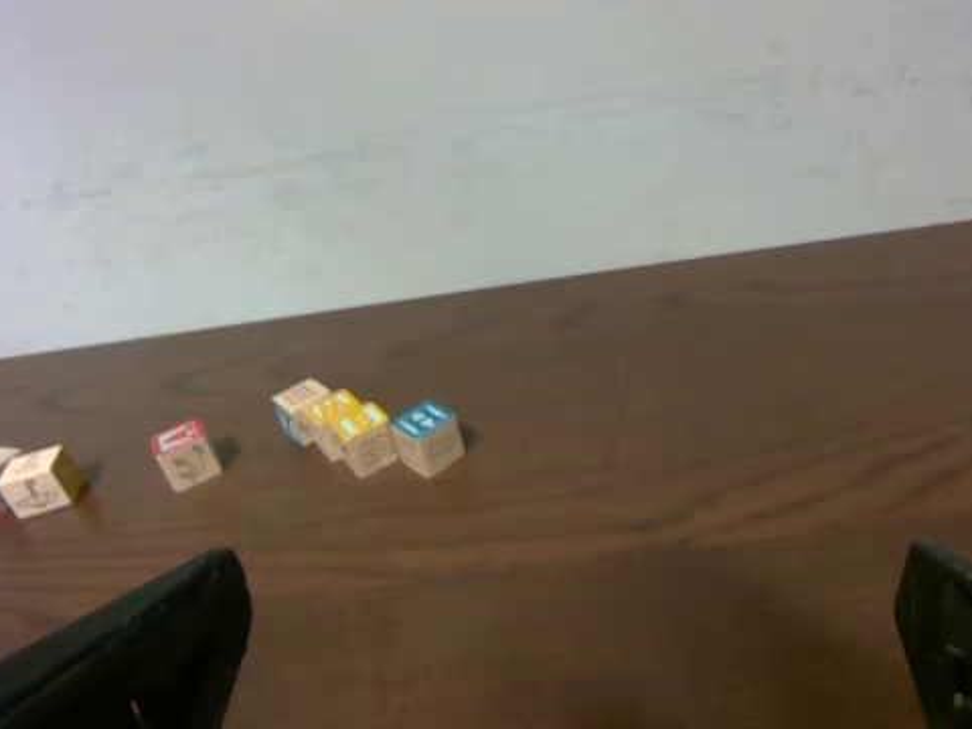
Q1. if the hand moves 50 cm straight ahead, does it still fall short of the bug-marked block near 428,432
True or false?
A1. false

Q2. If the gripper were to line up with the bug-marked block near 428,432, would it shift left or right? Tell me briefly.
A2. Left, that's it.

